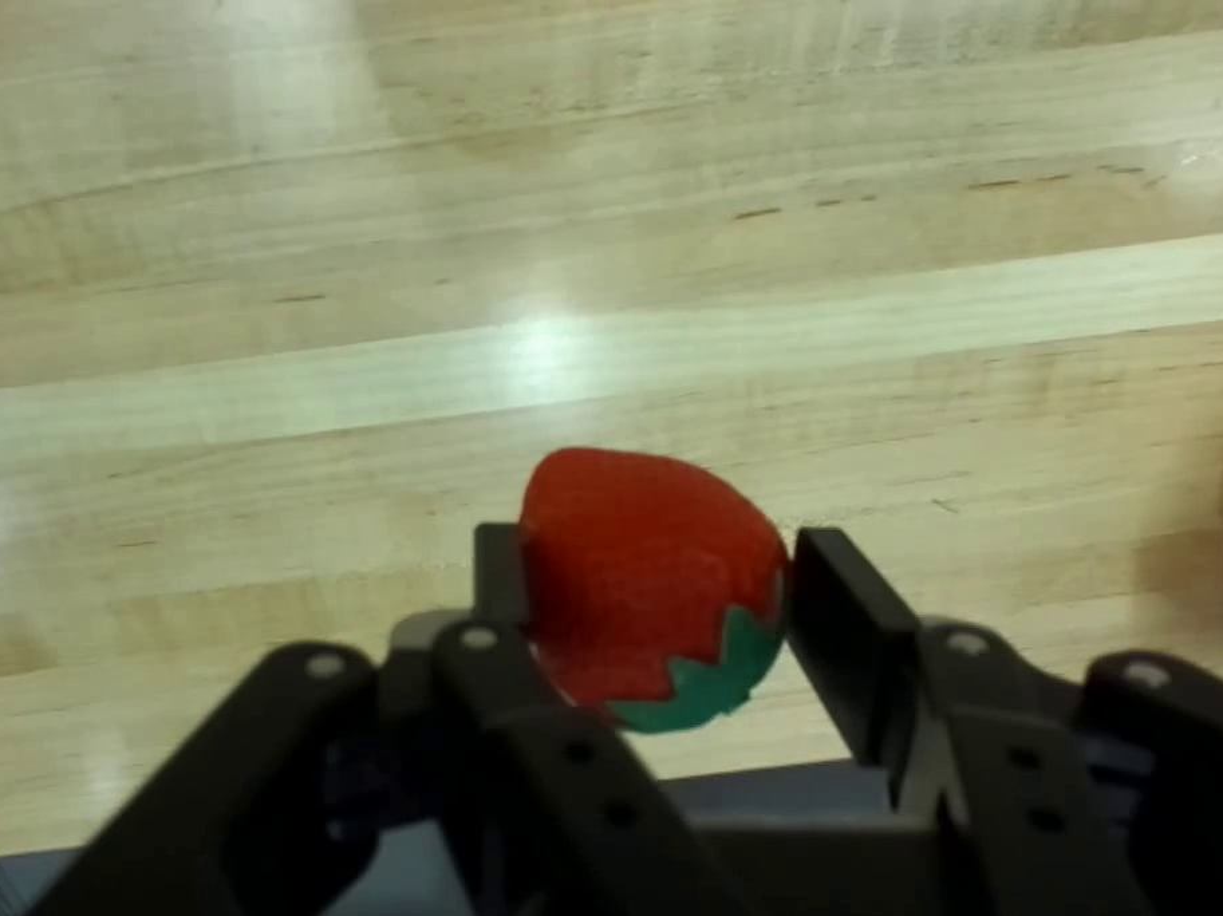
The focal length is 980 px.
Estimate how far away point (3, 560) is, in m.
0.304
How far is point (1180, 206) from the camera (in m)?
0.257
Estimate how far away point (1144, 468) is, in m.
0.306
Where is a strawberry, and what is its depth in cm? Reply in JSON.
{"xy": [626, 591], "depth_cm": 14.7}
